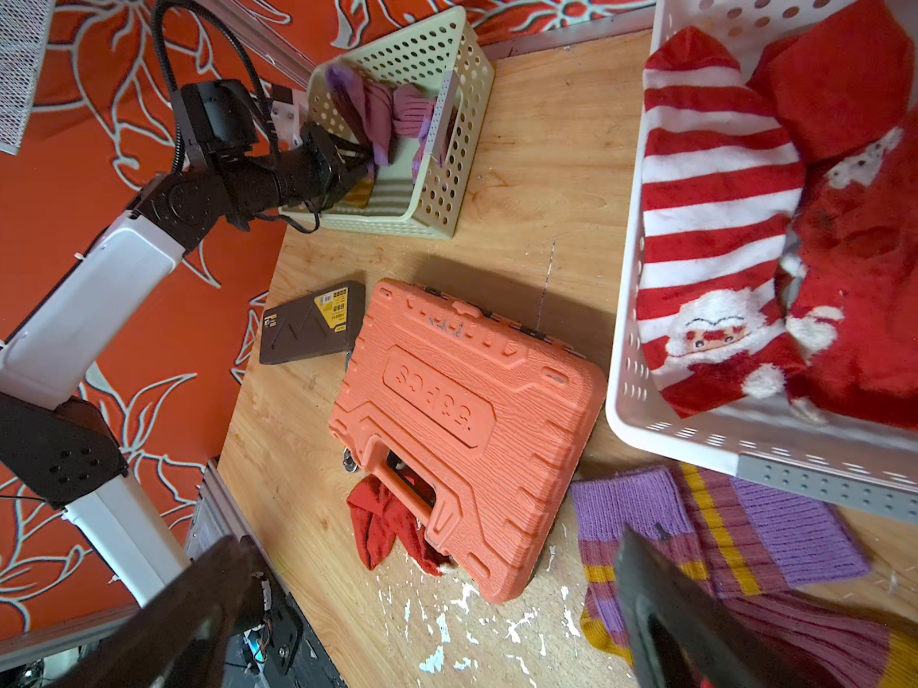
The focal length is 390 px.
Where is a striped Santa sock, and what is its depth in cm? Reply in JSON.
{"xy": [724, 173], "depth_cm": 22.3}
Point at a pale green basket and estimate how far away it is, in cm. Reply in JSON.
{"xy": [433, 55], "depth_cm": 46.2}
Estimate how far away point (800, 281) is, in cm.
22.3
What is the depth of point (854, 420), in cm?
22.6
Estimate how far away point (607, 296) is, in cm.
33.1
